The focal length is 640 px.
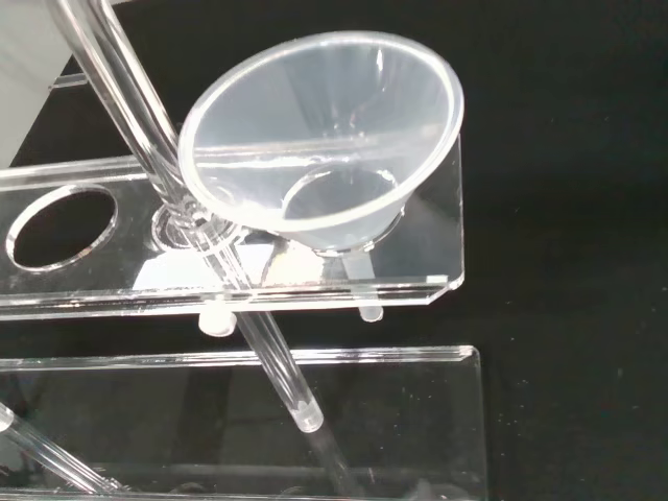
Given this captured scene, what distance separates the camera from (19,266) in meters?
0.24

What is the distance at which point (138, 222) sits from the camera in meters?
0.25

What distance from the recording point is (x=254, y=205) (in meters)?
0.23

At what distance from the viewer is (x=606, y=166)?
1.530 feet

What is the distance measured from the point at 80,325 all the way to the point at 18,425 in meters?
0.08

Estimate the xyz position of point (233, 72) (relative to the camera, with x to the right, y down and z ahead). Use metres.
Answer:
(-0.036, -0.062, 0.222)

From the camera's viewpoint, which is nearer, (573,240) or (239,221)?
(239,221)

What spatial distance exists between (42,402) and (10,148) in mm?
330

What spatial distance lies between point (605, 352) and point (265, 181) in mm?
242

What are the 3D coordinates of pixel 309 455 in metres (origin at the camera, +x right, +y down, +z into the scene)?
(-0.016, 0.117, 0.366)

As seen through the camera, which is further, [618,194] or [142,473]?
[618,194]

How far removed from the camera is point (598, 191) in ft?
1.49

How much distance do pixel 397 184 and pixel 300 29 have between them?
1.635ft

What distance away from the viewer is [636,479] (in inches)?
12.82

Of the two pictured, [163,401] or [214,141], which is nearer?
[214,141]

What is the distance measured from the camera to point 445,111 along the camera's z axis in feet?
0.64

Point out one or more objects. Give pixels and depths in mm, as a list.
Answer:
- stand [125, 115]: 204 mm
- funnel [323, 136]: 244 mm

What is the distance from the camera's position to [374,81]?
0.22 metres
